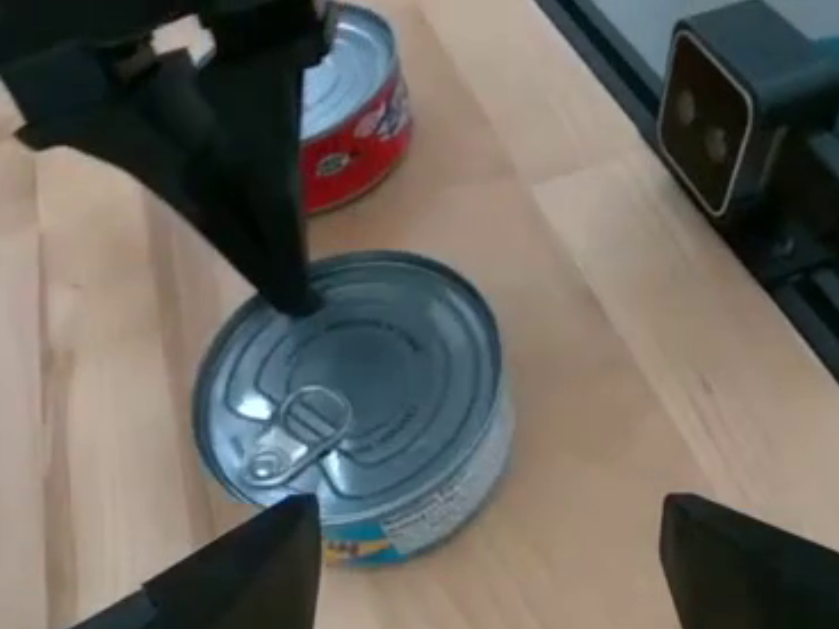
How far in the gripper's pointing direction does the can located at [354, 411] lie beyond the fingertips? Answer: 8.1 centimeters.
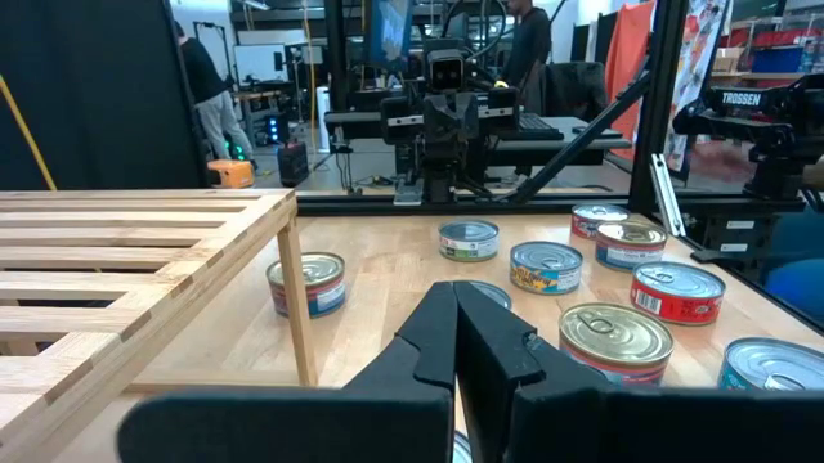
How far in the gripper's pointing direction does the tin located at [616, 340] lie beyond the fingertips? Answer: 18.3 centimeters.
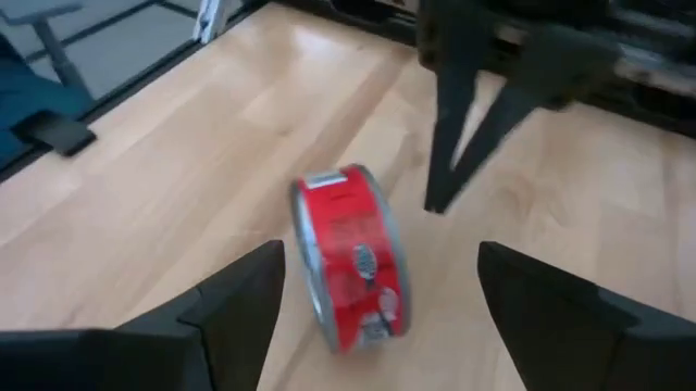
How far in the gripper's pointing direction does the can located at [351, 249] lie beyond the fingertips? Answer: 2.0 centimeters.
